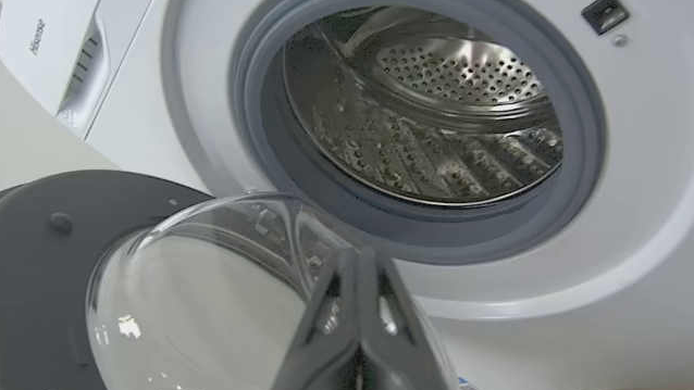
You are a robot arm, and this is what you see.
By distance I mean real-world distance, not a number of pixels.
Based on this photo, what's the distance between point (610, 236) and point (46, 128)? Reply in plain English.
The distance separating point (610, 236) and point (46, 128) is roughly 1196 millimetres.

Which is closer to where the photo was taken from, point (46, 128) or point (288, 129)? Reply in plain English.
Depth-wise, of point (46, 128) and point (288, 129), the nearer is point (288, 129).

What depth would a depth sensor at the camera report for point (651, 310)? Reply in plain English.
Seen from the camera, point (651, 310) lies at a depth of 514 millimetres.

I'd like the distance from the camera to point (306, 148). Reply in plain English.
Point (306, 148) is at a depth of 617 millimetres.

